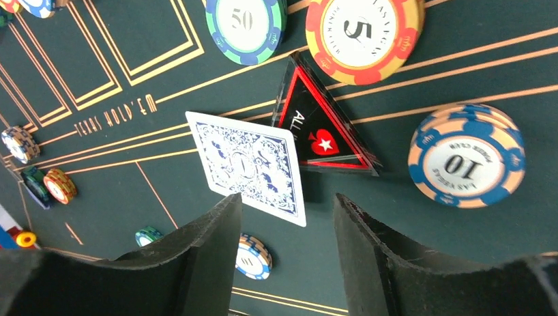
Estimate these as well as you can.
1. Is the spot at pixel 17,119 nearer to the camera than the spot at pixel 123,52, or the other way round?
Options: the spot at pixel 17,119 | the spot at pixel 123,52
the spot at pixel 123,52
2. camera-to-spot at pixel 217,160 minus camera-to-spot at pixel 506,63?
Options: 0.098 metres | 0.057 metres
0.098 metres
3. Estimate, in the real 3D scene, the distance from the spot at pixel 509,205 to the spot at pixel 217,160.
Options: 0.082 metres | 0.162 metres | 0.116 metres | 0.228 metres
0.162 metres
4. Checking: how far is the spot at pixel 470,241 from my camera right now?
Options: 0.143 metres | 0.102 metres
0.143 metres
